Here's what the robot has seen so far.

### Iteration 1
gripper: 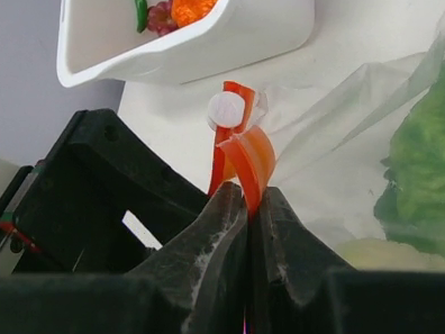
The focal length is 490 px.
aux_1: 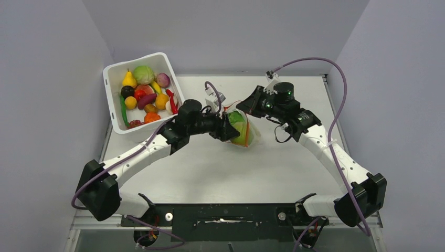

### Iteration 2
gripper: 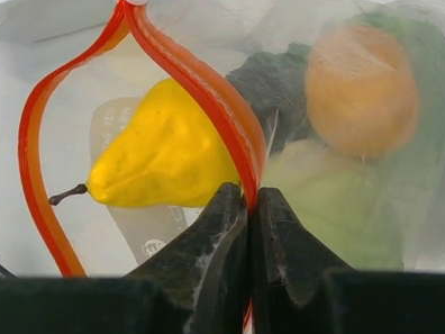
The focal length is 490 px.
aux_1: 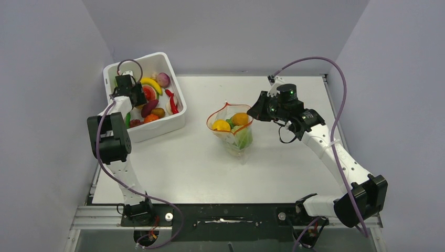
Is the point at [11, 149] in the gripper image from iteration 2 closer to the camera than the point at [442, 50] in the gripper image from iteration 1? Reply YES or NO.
NO
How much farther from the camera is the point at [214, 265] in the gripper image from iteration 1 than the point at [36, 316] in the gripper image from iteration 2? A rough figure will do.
5 cm
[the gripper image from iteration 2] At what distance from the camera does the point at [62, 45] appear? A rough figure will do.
57 cm
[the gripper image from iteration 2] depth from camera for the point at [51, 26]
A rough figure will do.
51 cm
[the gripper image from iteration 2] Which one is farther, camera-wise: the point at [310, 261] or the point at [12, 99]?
the point at [12, 99]
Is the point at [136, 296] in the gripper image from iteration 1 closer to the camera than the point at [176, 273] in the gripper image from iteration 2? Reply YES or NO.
YES
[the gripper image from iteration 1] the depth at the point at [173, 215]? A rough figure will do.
22 cm
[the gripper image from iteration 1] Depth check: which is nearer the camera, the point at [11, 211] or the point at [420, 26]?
the point at [11, 211]
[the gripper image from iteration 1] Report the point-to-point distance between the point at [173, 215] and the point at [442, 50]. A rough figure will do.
28 cm
